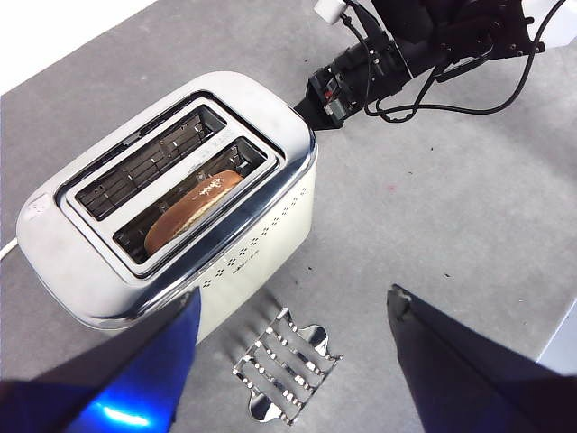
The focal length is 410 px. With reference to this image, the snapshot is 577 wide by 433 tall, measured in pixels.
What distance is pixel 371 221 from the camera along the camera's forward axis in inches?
20.91

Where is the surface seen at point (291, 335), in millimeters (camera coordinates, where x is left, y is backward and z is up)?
(4, -467, -135)

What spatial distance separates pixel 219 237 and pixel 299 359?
20.3 cm

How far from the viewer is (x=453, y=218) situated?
531 millimetres

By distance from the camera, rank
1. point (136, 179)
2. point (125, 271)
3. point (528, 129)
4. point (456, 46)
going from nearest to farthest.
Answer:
point (125, 271)
point (136, 179)
point (456, 46)
point (528, 129)

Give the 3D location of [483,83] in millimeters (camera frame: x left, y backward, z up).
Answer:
(-290, -634, 206)

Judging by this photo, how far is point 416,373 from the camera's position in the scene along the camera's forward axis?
0.360ft

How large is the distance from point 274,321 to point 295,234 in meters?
0.107

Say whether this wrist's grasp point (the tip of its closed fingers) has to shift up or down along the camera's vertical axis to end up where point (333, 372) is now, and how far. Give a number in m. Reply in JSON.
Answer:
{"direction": "down", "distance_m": 0.143}

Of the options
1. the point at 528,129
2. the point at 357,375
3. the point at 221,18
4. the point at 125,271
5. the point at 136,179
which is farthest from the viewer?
the point at 221,18

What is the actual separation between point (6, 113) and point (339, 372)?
600mm

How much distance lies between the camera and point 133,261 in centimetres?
31.8

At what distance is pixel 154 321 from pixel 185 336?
0.041 feet

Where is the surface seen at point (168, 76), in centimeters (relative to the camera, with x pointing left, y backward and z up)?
(19.8, -64.1, 22.0)

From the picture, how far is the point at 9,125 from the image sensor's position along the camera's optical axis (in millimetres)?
601

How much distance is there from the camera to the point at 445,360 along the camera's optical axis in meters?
0.093

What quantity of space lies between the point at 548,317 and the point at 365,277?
0.211m

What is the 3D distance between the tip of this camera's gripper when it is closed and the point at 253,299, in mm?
364

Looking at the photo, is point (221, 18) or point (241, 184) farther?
point (221, 18)

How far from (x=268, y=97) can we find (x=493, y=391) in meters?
0.355

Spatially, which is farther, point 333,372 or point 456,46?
point 333,372

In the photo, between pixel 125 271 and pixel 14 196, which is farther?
pixel 14 196

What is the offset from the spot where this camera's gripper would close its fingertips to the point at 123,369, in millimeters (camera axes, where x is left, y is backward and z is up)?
(35, 50, -4)

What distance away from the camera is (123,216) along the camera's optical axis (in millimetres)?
336

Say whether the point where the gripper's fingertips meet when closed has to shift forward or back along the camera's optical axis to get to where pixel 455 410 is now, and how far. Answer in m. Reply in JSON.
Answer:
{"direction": "back", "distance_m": 0.043}

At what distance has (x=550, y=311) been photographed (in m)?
0.475

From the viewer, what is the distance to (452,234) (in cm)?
52.0
